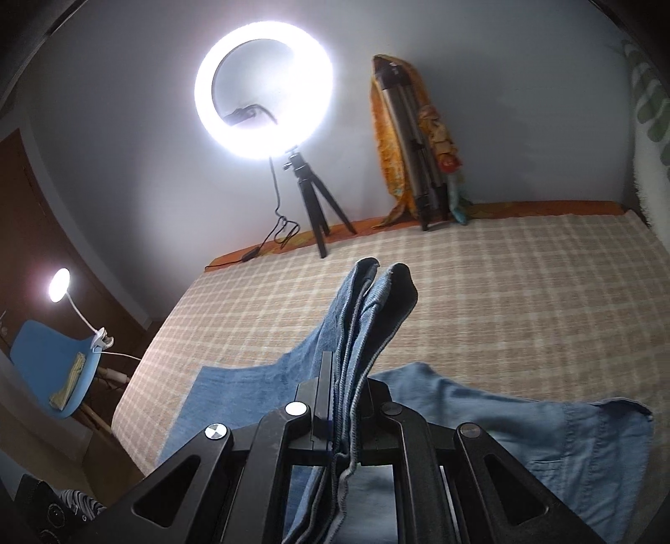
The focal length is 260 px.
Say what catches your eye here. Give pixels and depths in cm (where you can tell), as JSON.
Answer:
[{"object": "glowing ring light", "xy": [263, 90]}, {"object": "blue chair", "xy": [45, 376]}, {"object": "pants", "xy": [523, 439], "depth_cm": 14.1}, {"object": "bed", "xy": [502, 285], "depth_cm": 29.3}]

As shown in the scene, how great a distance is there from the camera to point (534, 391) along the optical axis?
186 mm

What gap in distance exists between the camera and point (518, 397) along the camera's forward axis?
192 millimetres

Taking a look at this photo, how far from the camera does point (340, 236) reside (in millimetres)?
545

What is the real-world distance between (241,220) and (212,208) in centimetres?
9.9

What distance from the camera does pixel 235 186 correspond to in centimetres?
55.3

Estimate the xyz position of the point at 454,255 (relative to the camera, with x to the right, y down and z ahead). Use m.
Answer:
(0.180, -0.052, 0.370)

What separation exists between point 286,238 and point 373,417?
1.807 ft

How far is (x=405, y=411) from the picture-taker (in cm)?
7.6

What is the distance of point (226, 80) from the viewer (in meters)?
0.340

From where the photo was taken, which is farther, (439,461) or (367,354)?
(367,354)

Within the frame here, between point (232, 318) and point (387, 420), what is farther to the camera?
point (232, 318)

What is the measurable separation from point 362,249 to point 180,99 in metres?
0.531

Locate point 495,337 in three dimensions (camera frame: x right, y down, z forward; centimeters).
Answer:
(17.8, 5.5, 24.9)

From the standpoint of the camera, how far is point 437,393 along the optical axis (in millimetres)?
210

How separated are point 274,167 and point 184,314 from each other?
42.8 cm

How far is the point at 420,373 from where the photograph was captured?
8.94 inches

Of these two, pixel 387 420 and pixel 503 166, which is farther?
pixel 503 166
